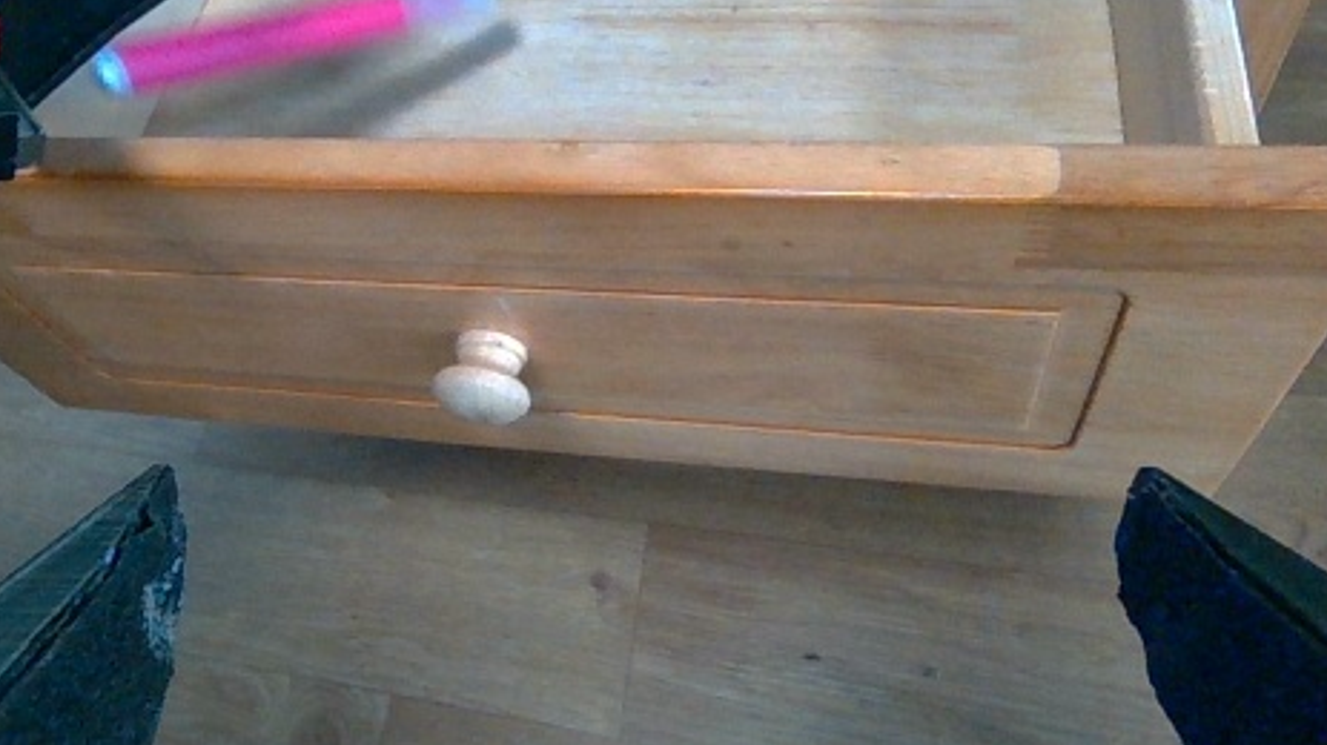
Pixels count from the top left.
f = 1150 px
**Determine whether the drawer knob is narrower than 50 millimeters.
(A) No
(B) Yes**
(B) Yes

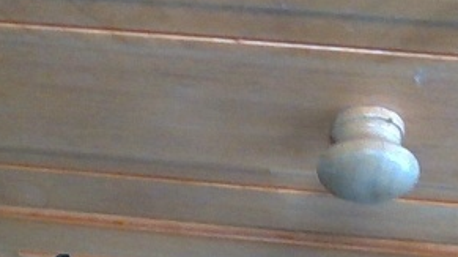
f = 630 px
**Determine whether the knob at pixel (369, 169) is narrower than 10 millimeters.
(A) Yes
(B) No**
(B) No

